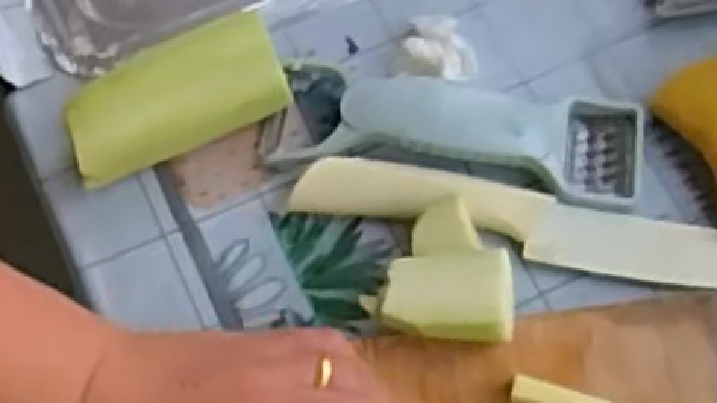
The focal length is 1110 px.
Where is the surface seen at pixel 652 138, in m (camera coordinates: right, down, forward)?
(0.145, -0.031, 0.542)

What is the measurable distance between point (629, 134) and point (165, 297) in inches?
9.33

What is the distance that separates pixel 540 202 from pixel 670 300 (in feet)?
0.247

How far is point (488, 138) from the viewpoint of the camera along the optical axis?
0.519m

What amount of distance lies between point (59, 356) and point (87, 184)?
0.139 m

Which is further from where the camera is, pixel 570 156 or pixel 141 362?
pixel 570 156

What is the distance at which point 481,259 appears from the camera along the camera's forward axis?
0.479 meters

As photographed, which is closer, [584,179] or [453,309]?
[453,309]

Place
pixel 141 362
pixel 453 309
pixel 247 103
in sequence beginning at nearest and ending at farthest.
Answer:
pixel 141 362, pixel 453 309, pixel 247 103

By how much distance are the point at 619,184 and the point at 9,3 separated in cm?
32.4

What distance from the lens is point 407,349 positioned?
1.585ft

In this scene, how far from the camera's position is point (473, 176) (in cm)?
52.4

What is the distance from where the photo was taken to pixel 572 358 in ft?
1.585

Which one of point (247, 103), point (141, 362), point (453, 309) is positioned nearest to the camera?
point (141, 362)

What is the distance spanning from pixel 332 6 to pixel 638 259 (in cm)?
20.6

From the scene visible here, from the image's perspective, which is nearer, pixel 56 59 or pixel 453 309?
pixel 453 309

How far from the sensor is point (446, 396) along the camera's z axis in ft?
1.551

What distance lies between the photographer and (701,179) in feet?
1.767

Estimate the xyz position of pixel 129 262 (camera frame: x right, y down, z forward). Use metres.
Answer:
(-0.106, 0.028, 0.517)

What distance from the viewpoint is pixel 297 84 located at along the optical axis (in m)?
0.560

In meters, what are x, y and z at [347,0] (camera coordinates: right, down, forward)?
(-0.006, -0.107, 0.586)

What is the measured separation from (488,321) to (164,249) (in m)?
0.160

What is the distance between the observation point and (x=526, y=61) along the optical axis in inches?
22.29
